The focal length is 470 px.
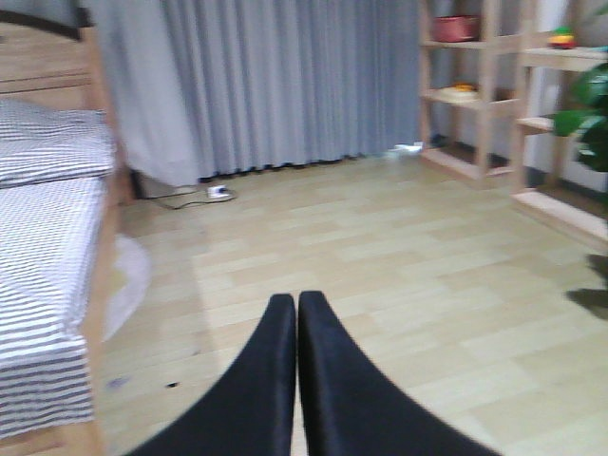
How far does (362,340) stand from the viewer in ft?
5.16

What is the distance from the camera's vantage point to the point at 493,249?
2096mm

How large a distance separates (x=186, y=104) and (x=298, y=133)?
0.76 metres

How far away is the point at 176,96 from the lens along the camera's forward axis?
2808 millimetres

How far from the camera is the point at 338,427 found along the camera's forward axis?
65 mm

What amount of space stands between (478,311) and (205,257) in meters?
1.17

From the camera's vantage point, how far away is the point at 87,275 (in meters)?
1.19

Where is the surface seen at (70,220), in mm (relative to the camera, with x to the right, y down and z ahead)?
(-664, 39, 1408)

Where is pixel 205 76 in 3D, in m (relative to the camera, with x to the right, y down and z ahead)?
(-0.555, -0.820, 2.951)

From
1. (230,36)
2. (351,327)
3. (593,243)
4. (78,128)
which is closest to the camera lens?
(351,327)

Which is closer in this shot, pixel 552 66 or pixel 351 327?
pixel 351 327

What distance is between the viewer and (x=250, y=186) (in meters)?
3.03

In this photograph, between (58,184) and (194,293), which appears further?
(194,293)

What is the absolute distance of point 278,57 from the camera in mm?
3057

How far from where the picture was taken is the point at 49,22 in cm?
243.1

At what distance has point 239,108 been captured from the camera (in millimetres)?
3066

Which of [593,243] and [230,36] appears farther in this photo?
[230,36]

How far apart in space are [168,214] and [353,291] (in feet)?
4.26

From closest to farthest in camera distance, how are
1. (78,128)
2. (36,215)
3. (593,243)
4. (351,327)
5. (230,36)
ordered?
(36,215), (351,327), (593,243), (78,128), (230,36)

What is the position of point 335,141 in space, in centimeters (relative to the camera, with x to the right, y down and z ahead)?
(28.9, -47.0, 332.1)

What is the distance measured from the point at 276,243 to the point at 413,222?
0.71m

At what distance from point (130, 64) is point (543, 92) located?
2.23 meters

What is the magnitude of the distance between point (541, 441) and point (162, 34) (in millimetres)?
2580
